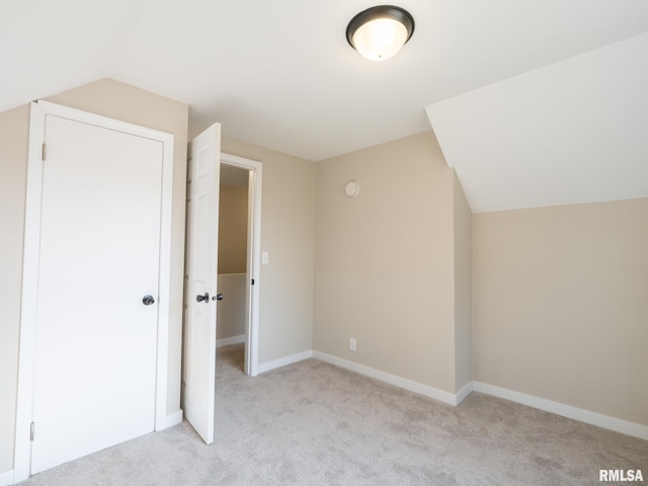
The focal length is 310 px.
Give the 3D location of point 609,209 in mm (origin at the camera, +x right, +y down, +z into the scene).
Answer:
(2129, -253, 2336)

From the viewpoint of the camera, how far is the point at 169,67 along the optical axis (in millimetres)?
1903

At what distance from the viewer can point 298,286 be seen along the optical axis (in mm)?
3676

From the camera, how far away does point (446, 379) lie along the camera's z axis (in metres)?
2.68

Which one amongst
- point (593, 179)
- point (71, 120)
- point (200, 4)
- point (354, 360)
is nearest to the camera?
point (200, 4)

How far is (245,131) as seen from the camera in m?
2.94

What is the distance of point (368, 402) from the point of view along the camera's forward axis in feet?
8.70

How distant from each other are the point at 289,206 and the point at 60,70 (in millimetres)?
2250

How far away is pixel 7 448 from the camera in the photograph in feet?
5.45

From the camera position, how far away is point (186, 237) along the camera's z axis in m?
2.47

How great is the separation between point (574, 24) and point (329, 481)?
2664mm

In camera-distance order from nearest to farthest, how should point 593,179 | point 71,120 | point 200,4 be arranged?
point 200,4 < point 71,120 < point 593,179

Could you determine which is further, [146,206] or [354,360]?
[354,360]

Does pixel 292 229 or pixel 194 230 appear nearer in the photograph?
pixel 194 230

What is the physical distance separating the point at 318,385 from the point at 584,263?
245cm

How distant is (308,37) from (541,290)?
8.48ft

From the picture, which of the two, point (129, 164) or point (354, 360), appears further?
point (354, 360)

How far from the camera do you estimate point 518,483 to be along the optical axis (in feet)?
5.65

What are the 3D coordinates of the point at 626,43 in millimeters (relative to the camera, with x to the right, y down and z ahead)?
(1574, -1042, 1629)

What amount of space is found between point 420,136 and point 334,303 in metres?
1.98

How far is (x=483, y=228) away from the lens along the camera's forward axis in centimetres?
293

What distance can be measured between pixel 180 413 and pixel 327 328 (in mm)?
1772

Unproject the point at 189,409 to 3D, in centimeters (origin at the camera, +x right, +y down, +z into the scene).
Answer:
(-98, 122, 228)
